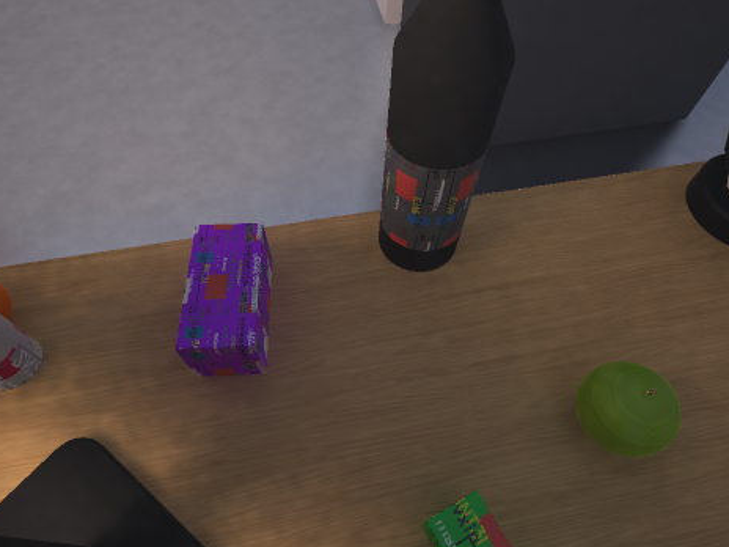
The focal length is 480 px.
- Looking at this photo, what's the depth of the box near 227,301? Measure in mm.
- 426 millimeters
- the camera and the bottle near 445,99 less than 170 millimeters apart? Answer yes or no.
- No
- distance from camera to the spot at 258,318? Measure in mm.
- 428 millimeters
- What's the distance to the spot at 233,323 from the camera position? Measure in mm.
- 415 millimeters
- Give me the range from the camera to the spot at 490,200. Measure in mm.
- 582 millimeters
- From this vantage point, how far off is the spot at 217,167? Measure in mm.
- 1436 millimeters
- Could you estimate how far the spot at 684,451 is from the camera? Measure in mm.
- 432 millimeters
